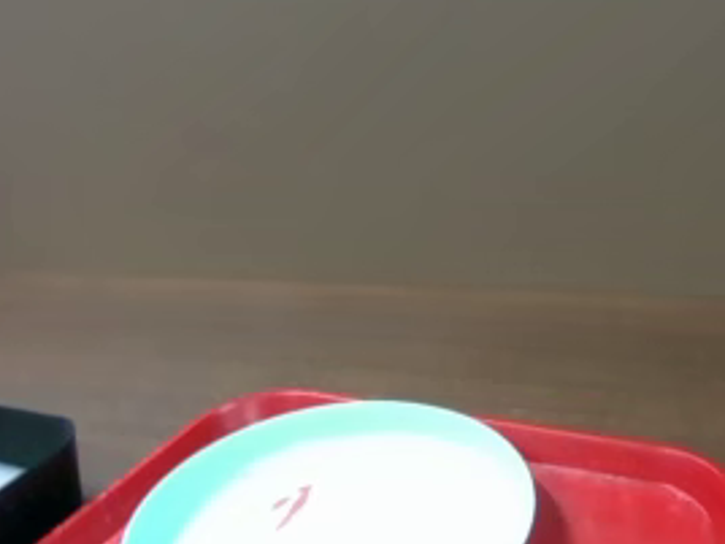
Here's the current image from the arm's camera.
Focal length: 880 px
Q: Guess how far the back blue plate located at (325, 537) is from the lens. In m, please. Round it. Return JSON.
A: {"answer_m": 0.40}
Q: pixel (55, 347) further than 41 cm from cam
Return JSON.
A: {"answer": true}
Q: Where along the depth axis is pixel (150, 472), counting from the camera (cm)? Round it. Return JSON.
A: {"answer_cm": 47}
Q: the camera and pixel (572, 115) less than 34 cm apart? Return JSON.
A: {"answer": false}
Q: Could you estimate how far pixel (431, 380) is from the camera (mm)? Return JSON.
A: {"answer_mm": 535}
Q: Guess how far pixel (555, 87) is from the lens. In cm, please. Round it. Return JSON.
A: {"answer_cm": 58}
